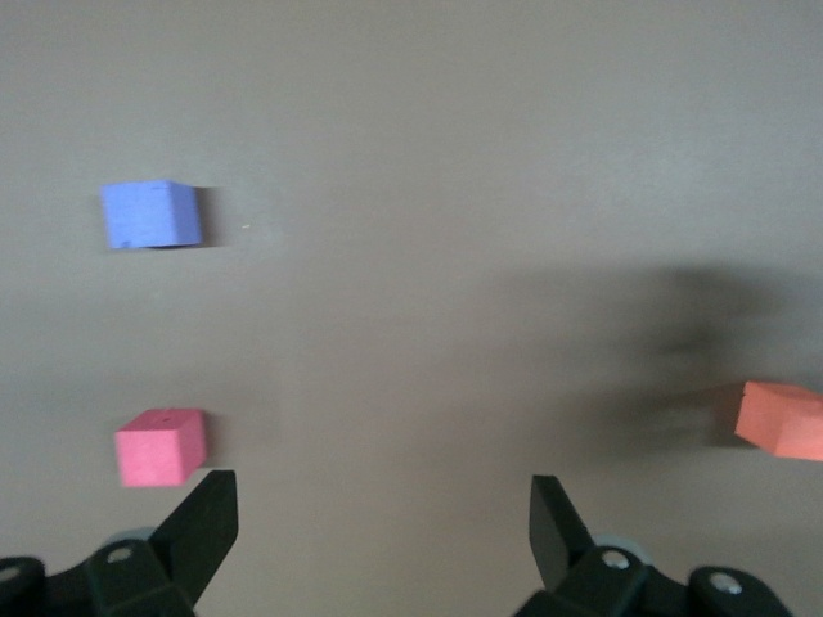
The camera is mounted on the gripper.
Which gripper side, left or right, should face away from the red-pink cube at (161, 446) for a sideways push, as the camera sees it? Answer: right
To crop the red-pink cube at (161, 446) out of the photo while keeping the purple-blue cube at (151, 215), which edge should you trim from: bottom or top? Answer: bottom
